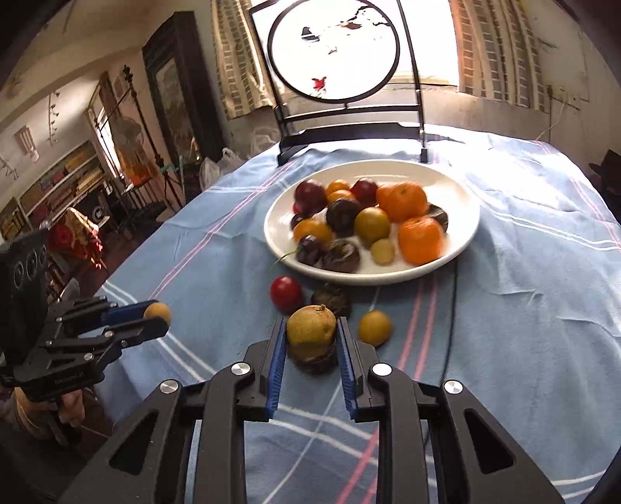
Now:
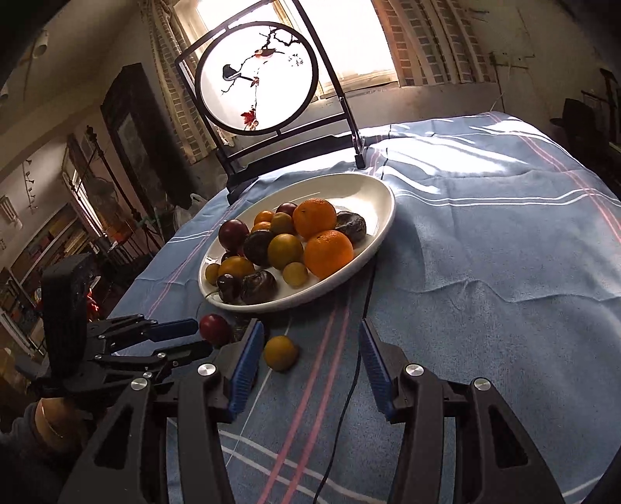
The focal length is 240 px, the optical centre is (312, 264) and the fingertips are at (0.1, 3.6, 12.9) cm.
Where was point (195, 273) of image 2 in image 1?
[251, 228]
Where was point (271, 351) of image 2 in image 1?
[372, 325]
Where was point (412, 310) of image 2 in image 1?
[491, 308]
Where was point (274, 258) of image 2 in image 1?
[363, 231]
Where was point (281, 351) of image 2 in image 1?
[381, 327]
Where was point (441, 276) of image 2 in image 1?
[514, 283]
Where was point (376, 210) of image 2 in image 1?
[457, 208]
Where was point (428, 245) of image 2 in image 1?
[503, 253]
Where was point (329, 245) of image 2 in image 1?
[426, 232]
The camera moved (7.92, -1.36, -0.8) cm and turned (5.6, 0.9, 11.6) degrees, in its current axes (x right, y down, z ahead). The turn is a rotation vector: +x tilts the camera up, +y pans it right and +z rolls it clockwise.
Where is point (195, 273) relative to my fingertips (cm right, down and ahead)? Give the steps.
In image 1: (251, 228)
Lens distortion: too large to triangulate
Depth by eye ≈ 32.8 cm
Right of the camera ≈ -17.5 cm
Down from the camera ≈ 1.4 cm
From the fingertips = (right, down, depth) − fingertips = (-17.5, 1.4, 32.8) − (0.1, 3.6, 12.9) = (-17.6, -2.2, 19.9) cm
Between the fingers? no
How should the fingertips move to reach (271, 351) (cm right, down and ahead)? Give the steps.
In image 1: (372, 325)
Lens distortion: small
Without the rotation = (372, 325) rotated by (-5.6, -0.9, -11.6) degrees = (383, 337)
Parallax in x = 383 − 271 = 112 px
Pixels from centre = 383 − 312 = 71 px
Depth = (focal length × move right − pixels from centre × move ahead) ÷ parallax = (240 × 7.92 − 71 × (-0.8)) ÷ 112 = (1900.8 − (-56.8)) ÷ 112 = 1957.6 ÷ 112 = 17.5 cm
Right of the camera ≈ -3.1 cm
Down from the camera ≈ 6.7 cm
From the fingertips = (right, down, depth) − fingertips = (-3.1, 6.7, 17.5) − (0.1, 3.6, 12.9) = (-3.2, 3.1, 4.6) cm
Between the fingers? no
